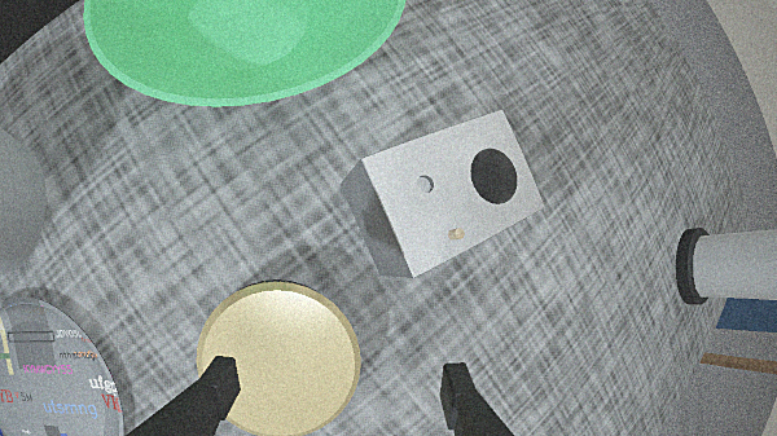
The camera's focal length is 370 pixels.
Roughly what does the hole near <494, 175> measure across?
1.2 inches
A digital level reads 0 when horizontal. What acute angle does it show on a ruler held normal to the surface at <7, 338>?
88 deg
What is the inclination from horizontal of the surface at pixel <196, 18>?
1 deg
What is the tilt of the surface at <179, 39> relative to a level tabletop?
48 deg
